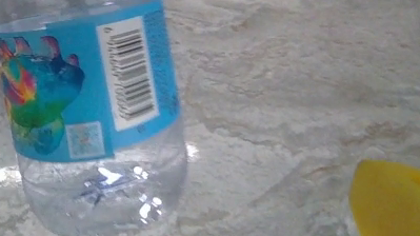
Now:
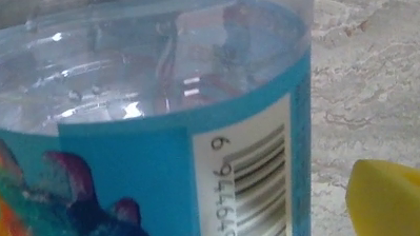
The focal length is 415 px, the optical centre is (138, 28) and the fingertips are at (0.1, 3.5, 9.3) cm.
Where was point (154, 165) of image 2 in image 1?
[82, 39]
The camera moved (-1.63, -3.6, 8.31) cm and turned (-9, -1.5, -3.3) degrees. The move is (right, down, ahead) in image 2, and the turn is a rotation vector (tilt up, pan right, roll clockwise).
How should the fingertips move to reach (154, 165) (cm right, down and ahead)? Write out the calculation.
Match in image 1: (82, 39)
Lens distortion: small
Corrected for the turn = (82, 39) rotated by (9, 1.5, 3.3) degrees = (94, -29)
Shift in y = -29 − 165 = -194 px
Pixels from centre = -29 − 28 = -57 px
Depth = (focal length × move down − pixels from centre × move ahead) ÷ shift = (415 × (-3.6) − (-57) × 8.31) ÷ (-194) = (-1494 − (-473.67)) ÷ (-194) = -1020.33 ÷ (-194) = 5.3 cm
Right of the camera = (x − centre x) × depth ÷ focal length = (154 − 138) × 5.3 ÷ 415 = 0.2 cm
Down from the camera = (y − centre y) × depth ÷ focal length = (165 − 28) × 5.3 ÷ 415 = 1.7 cm
Offset = (right, down, depth) − fingertips = (0.2, 1.7, 5.3) − (0.1, 3.5, 9.3) = (0.1, -1.8, -4.0) cm
Would closing now pinch that exact spot? no
